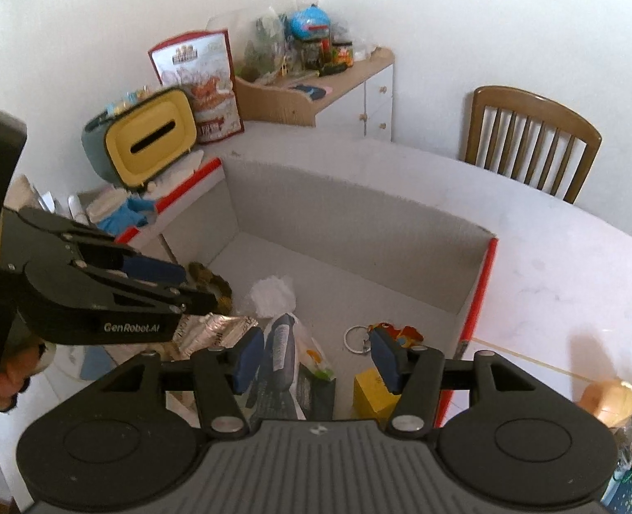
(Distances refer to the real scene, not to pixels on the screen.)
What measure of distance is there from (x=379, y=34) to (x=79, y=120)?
955mm

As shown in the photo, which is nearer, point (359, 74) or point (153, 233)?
point (153, 233)

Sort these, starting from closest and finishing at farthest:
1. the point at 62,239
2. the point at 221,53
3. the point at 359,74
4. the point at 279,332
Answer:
the point at 62,239, the point at 279,332, the point at 221,53, the point at 359,74

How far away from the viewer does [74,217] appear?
0.427 meters

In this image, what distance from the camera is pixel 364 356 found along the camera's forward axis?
0.839ft

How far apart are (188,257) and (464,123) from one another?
1.040 meters

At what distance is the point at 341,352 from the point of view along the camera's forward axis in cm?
26.1

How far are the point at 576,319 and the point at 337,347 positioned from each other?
27.2 cm

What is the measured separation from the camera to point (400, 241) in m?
0.251

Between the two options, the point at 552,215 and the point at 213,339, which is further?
the point at 552,215

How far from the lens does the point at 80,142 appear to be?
1.518 ft

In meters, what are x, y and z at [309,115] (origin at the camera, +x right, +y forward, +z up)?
(-0.014, 0.566, 0.281)

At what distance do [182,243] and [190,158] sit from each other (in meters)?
0.292

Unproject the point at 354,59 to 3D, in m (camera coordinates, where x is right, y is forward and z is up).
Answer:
(0.121, 0.831, 0.630)

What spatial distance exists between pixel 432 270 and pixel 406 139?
1.016m

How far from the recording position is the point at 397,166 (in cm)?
44.9

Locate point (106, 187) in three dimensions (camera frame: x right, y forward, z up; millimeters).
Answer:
(-412, 492, 138)

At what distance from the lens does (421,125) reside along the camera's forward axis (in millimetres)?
1039

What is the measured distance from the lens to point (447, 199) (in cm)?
38.8

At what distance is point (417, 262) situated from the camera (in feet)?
0.834

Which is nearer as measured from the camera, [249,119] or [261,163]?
[261,163]

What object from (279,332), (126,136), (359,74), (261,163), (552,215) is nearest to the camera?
(279,332)

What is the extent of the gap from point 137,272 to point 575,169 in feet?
3.774
